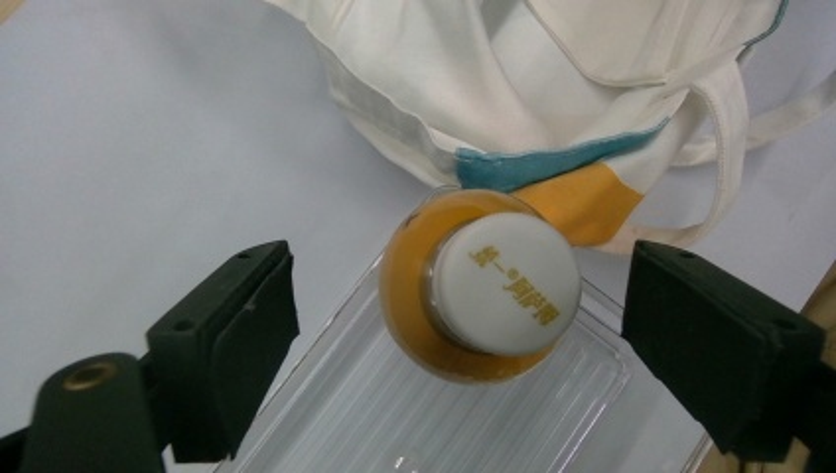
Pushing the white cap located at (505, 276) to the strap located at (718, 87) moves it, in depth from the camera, farther
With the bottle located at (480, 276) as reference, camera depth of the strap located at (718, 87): farther.
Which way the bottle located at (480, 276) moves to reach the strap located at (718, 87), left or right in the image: right.
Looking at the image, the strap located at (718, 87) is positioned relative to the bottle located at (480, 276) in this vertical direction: up.
